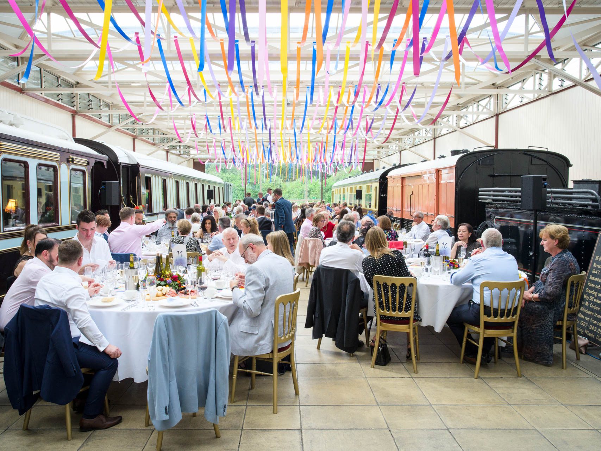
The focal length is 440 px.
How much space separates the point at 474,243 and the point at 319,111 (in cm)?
1391

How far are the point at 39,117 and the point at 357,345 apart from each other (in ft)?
41.0

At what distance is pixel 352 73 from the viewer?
13.5 meters

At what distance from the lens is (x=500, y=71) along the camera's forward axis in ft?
18.2

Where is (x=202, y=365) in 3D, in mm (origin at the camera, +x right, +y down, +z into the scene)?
(-657, 937, 2923)

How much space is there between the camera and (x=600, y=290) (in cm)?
480

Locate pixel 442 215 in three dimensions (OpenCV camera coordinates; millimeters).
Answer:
(2303, -158, 7234)

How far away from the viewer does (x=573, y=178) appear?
39.3ft

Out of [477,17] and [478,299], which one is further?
[477,17]

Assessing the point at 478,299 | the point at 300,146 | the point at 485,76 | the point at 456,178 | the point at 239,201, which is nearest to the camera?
the point at 478,299

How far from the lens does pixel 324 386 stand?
3895mm

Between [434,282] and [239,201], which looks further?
[239,201]

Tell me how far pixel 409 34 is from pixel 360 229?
4353mm

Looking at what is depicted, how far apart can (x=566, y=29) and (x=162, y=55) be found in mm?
9594

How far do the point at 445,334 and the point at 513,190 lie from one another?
424 cm

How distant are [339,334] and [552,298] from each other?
6.85 ft

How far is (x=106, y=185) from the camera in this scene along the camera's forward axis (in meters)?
9.26

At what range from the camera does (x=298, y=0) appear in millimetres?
7955

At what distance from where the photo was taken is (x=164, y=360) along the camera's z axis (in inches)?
110

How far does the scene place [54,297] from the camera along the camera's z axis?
2.97 meters

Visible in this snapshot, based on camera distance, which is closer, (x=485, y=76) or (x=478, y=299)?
(x=478, y=299)

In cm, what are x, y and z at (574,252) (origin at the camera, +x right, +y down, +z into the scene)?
(340, 33, 556)

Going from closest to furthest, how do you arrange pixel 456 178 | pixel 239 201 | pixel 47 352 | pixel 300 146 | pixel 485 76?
1. pixel 47 352
2. pixel 456 178
3. pixel 485 76
4. pixel 239 201
5. pixel 300 146
